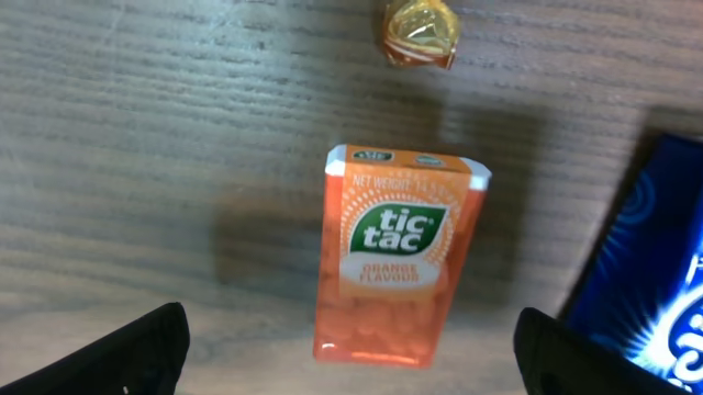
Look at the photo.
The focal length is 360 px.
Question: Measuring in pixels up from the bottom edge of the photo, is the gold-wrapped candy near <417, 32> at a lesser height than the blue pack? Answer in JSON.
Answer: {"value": "no"}

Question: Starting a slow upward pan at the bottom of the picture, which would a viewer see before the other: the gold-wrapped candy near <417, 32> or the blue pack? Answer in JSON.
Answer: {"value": "the blue pack"}

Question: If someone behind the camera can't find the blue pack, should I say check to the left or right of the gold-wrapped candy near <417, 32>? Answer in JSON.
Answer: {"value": "right"}

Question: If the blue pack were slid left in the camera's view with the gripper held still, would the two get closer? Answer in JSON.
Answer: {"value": "yes"}

